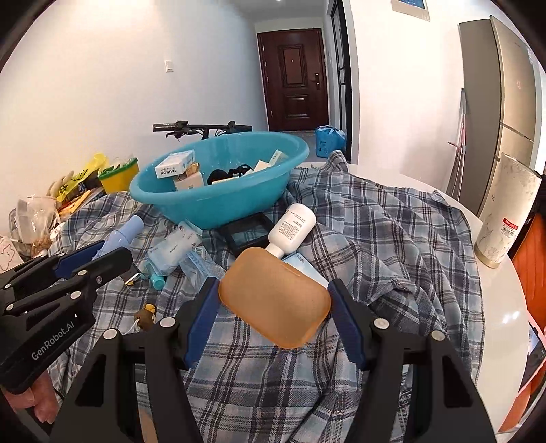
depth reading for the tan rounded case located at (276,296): 10.2 centimeters
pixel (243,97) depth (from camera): 245.3 centimeters
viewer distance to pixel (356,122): 137.3 centimeters
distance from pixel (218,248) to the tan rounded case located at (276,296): 20.6 centimeters
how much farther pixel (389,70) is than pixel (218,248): 68.1 centimeters
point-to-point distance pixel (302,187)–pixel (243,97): 272.4 centimeters
